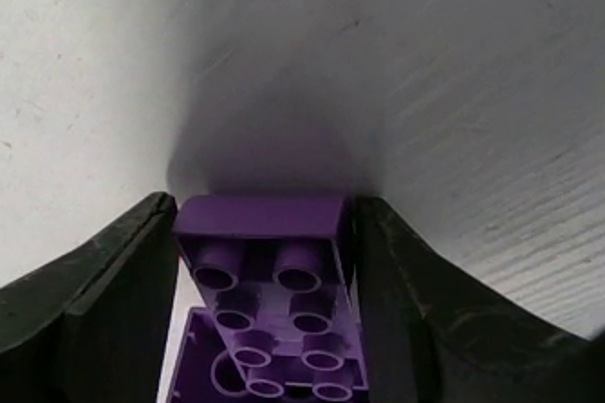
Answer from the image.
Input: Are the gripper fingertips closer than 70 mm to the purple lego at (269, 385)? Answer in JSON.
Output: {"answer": true}
